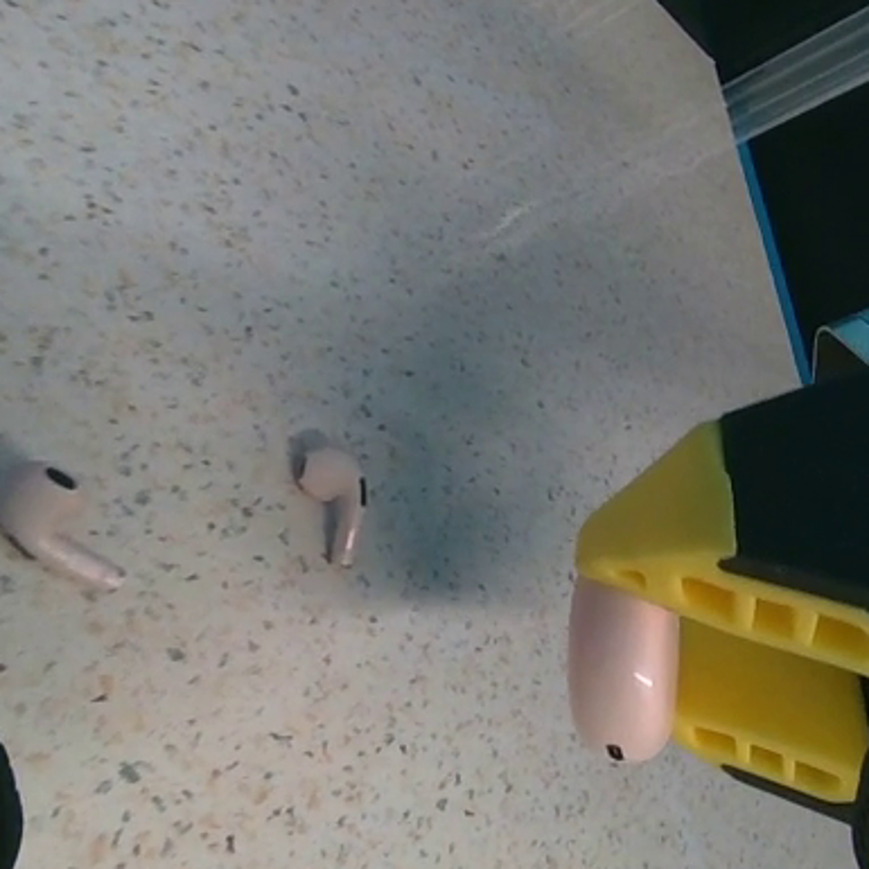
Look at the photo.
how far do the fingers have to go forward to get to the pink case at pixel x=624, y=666 Approximately 7.2 cm.
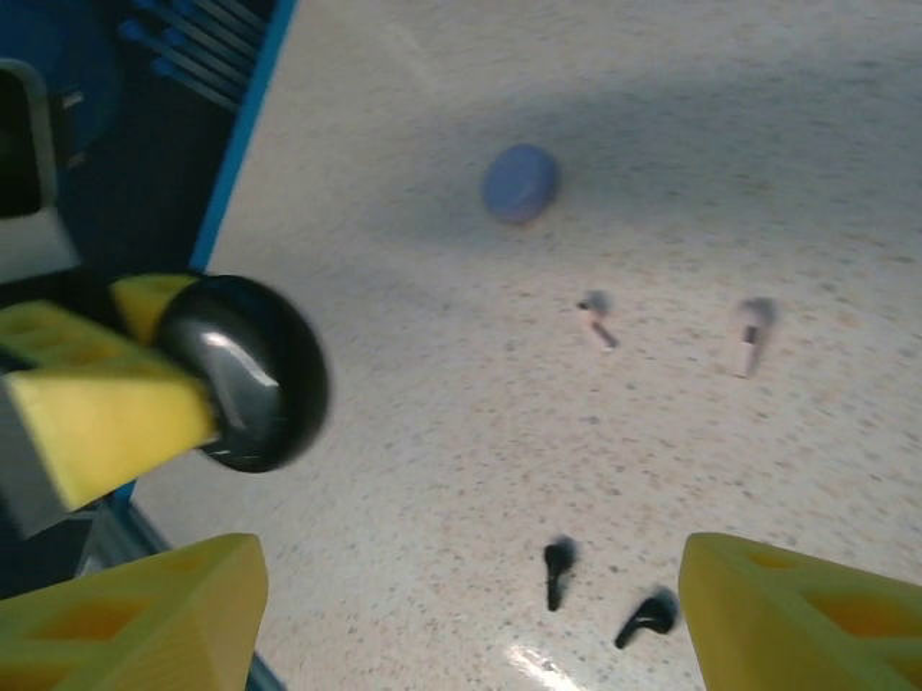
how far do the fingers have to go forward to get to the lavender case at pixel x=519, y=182 Approximately 28.7 cm.
